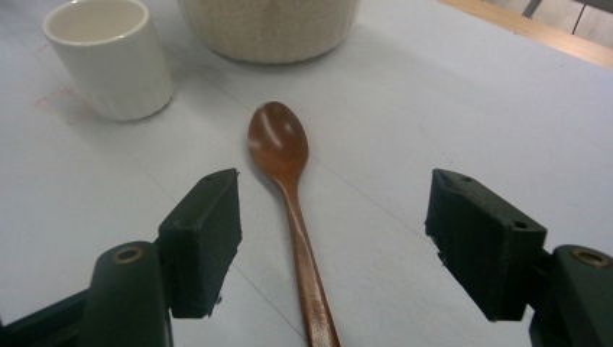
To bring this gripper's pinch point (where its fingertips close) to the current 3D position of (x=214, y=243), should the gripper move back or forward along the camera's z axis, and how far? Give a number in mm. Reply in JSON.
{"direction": "back", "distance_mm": 34}

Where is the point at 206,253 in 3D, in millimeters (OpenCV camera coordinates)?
(-23, 19, 73)

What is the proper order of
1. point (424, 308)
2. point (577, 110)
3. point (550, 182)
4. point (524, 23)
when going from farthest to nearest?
point (524, 23) > point (577, 110) > point (550, 182) > point (424, 308)

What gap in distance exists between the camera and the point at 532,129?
264 millimetres

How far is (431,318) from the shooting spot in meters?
0.174

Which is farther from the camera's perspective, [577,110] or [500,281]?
[577,110]

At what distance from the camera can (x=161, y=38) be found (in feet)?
1.030

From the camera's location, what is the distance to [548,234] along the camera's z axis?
0.208 metres

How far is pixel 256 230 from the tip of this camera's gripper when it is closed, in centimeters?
9.9

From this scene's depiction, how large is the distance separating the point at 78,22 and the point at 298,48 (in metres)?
0.160

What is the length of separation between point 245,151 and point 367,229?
0.105 meters

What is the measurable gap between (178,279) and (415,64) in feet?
0.996

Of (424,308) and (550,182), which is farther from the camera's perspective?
(550,182)

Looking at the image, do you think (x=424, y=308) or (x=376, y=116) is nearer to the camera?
(x=424, y=308)

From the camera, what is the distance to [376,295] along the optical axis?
0.179 m

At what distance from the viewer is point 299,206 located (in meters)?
0.209

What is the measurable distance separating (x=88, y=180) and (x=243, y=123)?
4.49 inches

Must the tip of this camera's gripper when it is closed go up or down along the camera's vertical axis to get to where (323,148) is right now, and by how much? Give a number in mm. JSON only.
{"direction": "up", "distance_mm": 25}

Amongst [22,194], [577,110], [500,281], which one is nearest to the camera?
[500,281]

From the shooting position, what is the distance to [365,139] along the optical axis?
247 mm

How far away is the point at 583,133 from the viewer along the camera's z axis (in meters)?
0.264

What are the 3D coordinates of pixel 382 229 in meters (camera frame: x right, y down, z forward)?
(0.049, 0.036, 0.203)

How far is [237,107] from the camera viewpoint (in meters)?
0.261

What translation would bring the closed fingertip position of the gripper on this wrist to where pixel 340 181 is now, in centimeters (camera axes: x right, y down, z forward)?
(1.6, -0.1, 11.1)

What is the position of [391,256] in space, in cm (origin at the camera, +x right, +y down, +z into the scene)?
(5.2, 5.1, 19.3)

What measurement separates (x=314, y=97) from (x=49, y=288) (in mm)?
221

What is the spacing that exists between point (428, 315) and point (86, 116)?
0.281 meters
